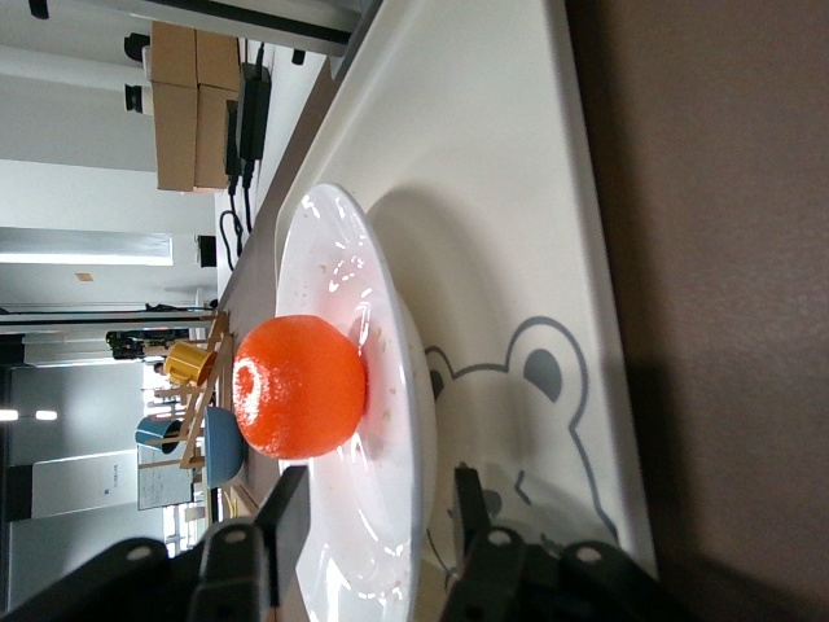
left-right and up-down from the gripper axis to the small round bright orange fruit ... 1.7 inches to the left / 1.0 inches up
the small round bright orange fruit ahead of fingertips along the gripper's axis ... 2.7 inches
